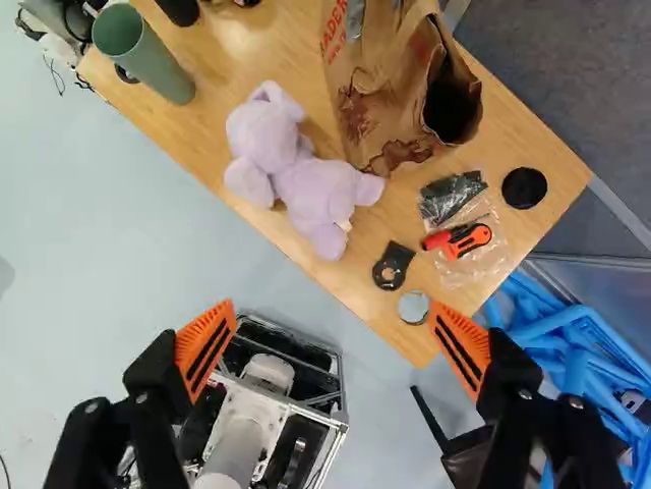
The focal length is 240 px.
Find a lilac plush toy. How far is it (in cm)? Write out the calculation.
Pixel: (294, 174)
Endpoints: (228, 115), (349, 223)
Size in the image = √((349 − 228)² + (223 − 115)²) = 162 px
Actual size ≈ 26.4 cm
Depth = focal length × actual size / size in the image = 240 × 26.4 / 162 = 39.1 cm
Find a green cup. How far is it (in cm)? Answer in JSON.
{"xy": [149, 62], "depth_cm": 39.3}
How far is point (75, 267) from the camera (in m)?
1.252
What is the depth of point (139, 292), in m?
1.271
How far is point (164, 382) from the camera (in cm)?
10.8
